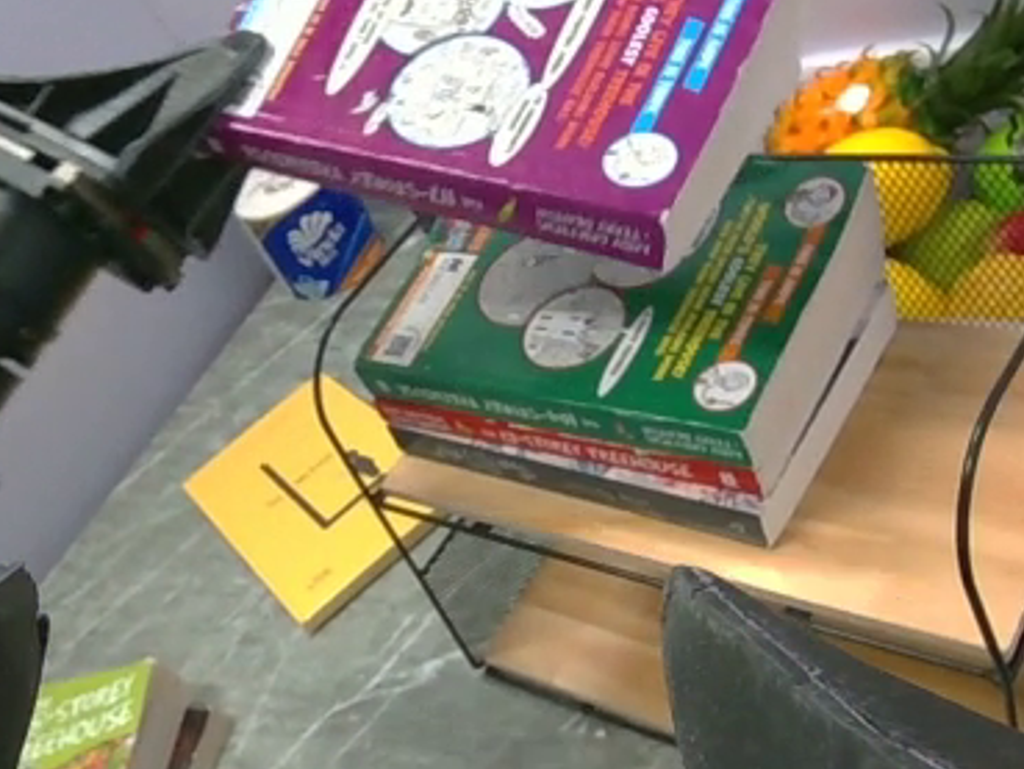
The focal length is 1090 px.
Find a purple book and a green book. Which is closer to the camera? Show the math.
Purple book: at (534, 56), depth ~ 37.2 cm
Green book: at (95, 756), depth ~ 67.9 cm
Comparison: 37.2 < 67.9
Answer: purple book
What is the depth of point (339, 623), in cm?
72.8
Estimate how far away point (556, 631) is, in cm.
63.0
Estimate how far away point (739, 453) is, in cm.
39.2
